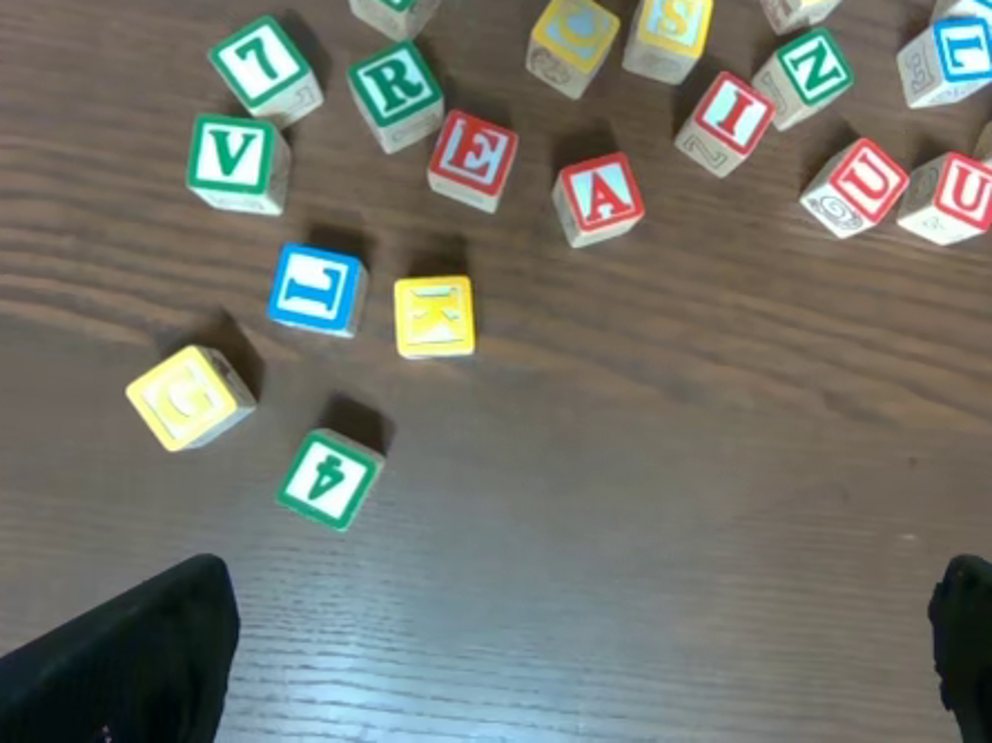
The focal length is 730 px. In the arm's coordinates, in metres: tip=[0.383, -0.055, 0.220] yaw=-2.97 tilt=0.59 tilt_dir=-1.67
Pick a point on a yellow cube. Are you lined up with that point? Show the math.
Yellow cube: at (431, 297)
Going straight down, the gripper lands at: (482, 476)
Error right in the image ≈ -0.023 m
Error up in the image ≈ 0.072 m
Image right, in the arm's axes = (cos(yaw), sin(yaw)) = (cos(-2.97), sin(-2.97)) = (-0.985, -0.171)
Image up, in the arm's axes = (-sin(yaw), cos(yaw)) = (0.171, -0.985)
Move = error right × image right + error up × image up = -0.023 × (-0.985, -0.171) + 0.072 × (0.171, -0.985) = (0.035, -0.067) m
New position = tip + move = (0.383, -0.055) + (0.035, -0.067) = (0.418, -0.122) m
Distance to move = √(0.035² + (-0.067)²) = 0.076 m
Lined up (within 0.02 m)? 0.076 ≥ 0.02, so no
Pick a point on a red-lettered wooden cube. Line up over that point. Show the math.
Red-lettered wooden cube: at (857, 186)
Going straight down, the gripper lands at: (482, 476)
Error right in the image ≈ 0.162 m
Error up in the image ≈ 0.129 m
Image right, in the arm's axes = (cos(yaw), sin(yaw)) = (cos(-2.97), sin(-2.97)) = (-0.985, -0.171)
Image up, in the arm's axes = (-sin(yaw), cos(yaw)) = (0.171, -0.985)
Move = error right × image right + error up × image up = 0.162 × (-0.985, -0.171) + 0.129 × (0.171, -0.985) = (-0.138, -0.155) m
New position = tip + move = (0.383, -0.055) + (-0.138, -0.155) = (0.245, -0.210) m
Distance to move = √((-0.138)² + (-0.155)²) = 0.208 m
Lined up to begin with (within 0.02 m)? 0.208 ≥ 0.02, so no
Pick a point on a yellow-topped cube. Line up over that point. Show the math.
Yellow-topped cube: at (669, 32)
Going straight down, the gripper lands at: (482, 476)
Error right in the image ≈ 0.075 m
Error up in the image ≈ 0.193 m
Image right, in the arm's axes = (cos(yaw), sin(yaw)) = (cos(-2.97), sin(-2.97)) = (-0.985, -0.171)
Image up, in the arm's axes = (-sin(yaw), cos(yaw)) = (0.171, -0.985)
Move = error right × image right + error up × image up = 0.075 × (-0.985, -0.171) + 0.193 × (0.171, -0.985) = (-0.041, -0.203) m
New position = tip + move = (0.383, -0.055) + (-0.041, -0.203) = (0.342, -0.258) m
Distance to move = √((-0.041)² + (-0.203)²) = 0.207 m
Lined up to begin with (within 0.02 m)? 0.207 ≥ 0.02, so no
